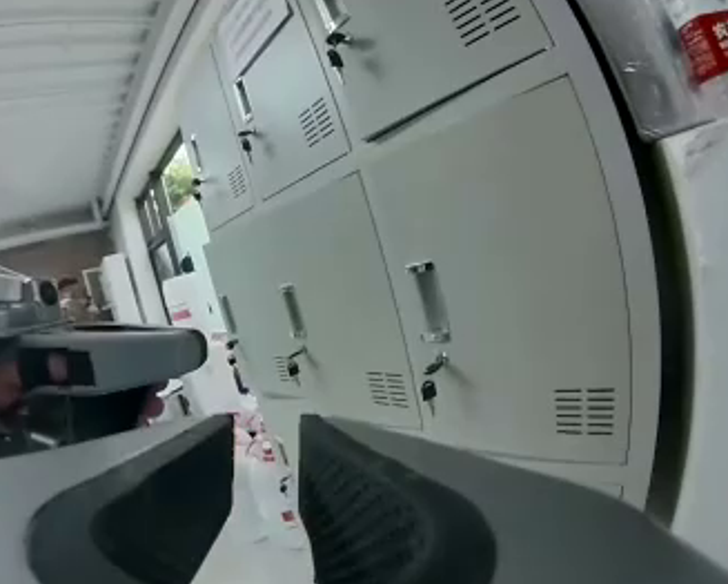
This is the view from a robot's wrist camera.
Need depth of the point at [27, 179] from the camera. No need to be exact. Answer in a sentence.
From the viewpoint of this photo, the point at [27, 179] is 2251 mm away.
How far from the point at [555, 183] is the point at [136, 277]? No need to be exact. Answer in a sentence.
The distance of the point at [136, 277] from the point at [555, 183] is about 4304 mm.
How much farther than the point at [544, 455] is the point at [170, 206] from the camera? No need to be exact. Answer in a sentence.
Relative to the point at [544, 455], the point at [170, 206] is further back by 2560 mm.
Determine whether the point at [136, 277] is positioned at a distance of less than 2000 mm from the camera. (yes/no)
no
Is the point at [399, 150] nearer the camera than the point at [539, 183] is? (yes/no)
no
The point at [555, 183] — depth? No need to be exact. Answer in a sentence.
From the lens, the point at [555, 183] is about 327 mm away.
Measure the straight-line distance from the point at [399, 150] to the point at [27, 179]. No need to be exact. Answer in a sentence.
The distance from the point at [399, 150] to the point at [27, 179] is 4083 mm.
